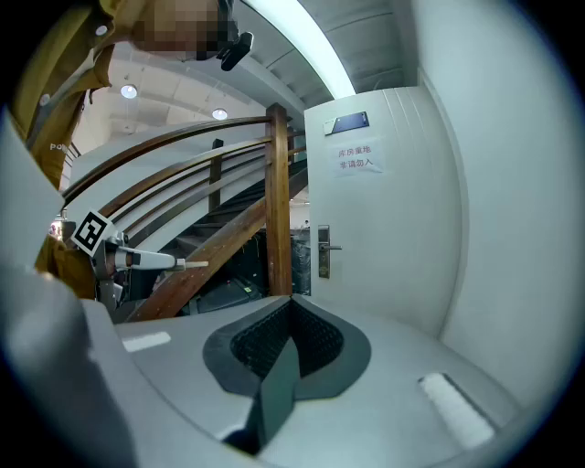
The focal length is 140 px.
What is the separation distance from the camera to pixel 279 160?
106.0 cm

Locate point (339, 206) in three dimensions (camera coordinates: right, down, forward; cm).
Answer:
(26.4, -14.4, 75.9)

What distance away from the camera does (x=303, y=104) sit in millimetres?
1178

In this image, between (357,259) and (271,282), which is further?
(271,282)

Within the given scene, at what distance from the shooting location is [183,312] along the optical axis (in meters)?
0.610

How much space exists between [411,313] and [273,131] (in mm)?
1622

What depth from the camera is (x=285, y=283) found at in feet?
3.726

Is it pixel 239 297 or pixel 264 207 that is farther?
pixel 264 207

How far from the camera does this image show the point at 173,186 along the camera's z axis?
1458mm

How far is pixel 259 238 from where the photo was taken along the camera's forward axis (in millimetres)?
1522

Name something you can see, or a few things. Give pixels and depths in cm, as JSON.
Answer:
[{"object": "lock plate", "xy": [324, 252], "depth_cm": 82.4}]

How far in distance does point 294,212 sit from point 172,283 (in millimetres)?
2327

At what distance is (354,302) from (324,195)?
675mm

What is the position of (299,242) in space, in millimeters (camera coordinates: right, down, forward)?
(69, 132, 1576)

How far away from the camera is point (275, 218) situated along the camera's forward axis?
1.085 meters

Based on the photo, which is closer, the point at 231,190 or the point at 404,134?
the point at 404,134

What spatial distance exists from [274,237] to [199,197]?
61.9 cm

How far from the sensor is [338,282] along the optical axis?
789 mm
